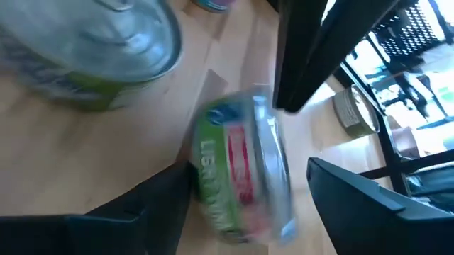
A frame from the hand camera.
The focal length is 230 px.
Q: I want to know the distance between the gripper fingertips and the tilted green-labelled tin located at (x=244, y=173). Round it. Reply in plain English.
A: Distance from the claw tips to the tilted green-labelled tin is estimated at 2 cm.
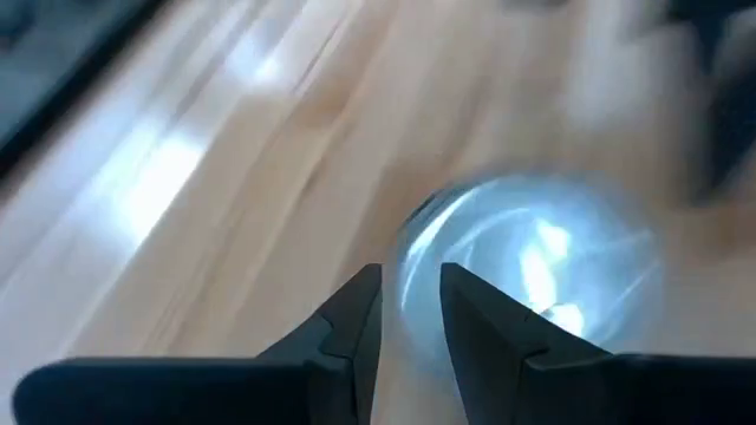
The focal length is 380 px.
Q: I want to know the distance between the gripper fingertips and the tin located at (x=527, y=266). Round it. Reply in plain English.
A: Distance from the claw tips to the tin located at (x=527, y=266) is estimated at 7 cm.
